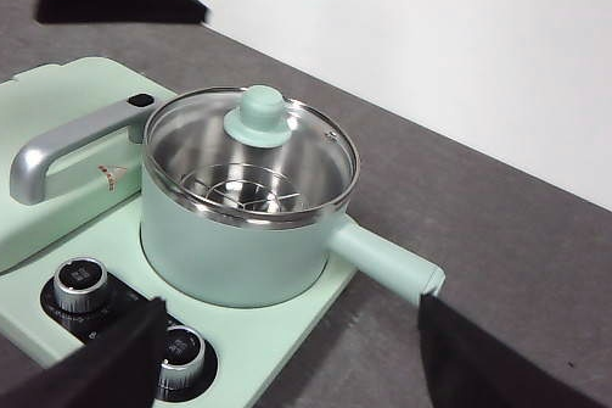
how far left-right is the small mint-green steamer near column 229, row 245 relative to the hand
In m, please. Leave out the unit. Count right as positive.
=> -0.041
Tell me how much farther the gripper must advance to line up with the small mint-green steamer near column 229, row 245. In m, please. Leave out the unit.
=> 0.212
